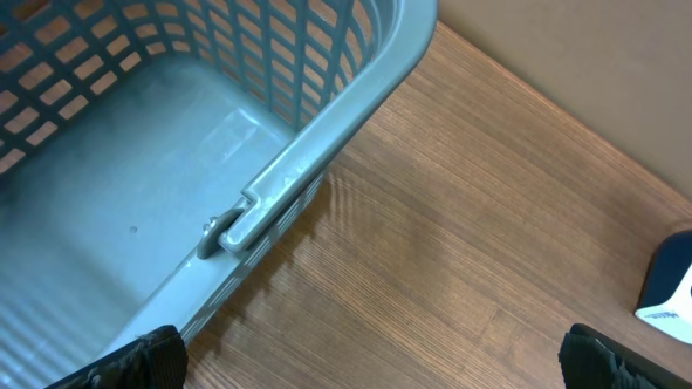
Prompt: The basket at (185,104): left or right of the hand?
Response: Left

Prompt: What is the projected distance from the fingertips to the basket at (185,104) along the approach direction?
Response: 34.2 centimeters

